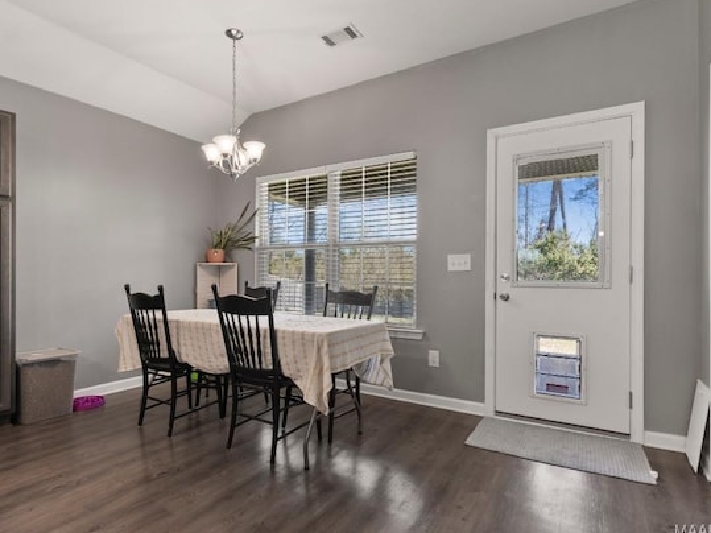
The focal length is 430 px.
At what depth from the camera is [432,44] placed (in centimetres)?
340

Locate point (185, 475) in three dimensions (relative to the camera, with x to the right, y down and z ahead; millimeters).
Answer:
(-932, 1142, 2310)

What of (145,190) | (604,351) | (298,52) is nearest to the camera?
(604,351)

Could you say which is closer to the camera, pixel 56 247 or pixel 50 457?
pixel 50 457

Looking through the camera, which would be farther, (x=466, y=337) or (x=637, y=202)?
(x=466, y=337)

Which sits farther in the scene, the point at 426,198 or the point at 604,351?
the point at 426,198

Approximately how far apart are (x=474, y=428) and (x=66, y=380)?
311 cm

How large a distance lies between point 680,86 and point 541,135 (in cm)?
81

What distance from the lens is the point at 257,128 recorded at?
15.5ft

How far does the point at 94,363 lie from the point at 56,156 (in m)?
1.84

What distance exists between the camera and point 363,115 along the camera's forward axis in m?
4.01

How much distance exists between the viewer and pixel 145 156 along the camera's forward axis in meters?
4.24

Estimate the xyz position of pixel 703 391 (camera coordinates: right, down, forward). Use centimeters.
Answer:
(197, 71, 253)

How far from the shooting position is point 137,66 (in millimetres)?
3685

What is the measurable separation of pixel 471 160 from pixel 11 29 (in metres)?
3.50

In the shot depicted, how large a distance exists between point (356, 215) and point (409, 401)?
1751 mm

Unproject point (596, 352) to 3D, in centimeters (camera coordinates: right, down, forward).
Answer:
(164, 59, 299)

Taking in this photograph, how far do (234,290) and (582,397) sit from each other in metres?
3.45

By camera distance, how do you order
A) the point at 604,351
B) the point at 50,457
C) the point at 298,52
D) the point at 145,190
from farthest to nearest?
the point at 145,190
the point at 298,52
the point at 604,351
the point at 50,457

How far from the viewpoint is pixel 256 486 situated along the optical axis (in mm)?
2210

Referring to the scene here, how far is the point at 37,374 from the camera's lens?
309 centimetres

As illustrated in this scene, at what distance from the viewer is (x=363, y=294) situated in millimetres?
3332

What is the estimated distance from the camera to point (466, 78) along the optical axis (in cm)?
351
